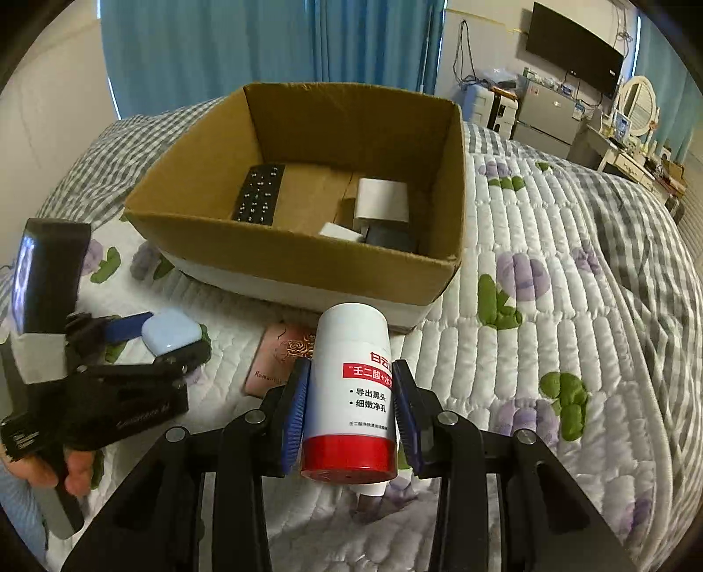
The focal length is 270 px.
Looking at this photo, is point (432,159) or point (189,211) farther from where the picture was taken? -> point (432,159)
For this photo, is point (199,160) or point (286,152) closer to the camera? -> point (199,160)
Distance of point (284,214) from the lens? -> about 0.255 m
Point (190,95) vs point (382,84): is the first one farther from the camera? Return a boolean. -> false
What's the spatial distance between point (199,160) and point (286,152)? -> about 0.116 m
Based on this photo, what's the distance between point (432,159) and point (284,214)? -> about 0.162 m
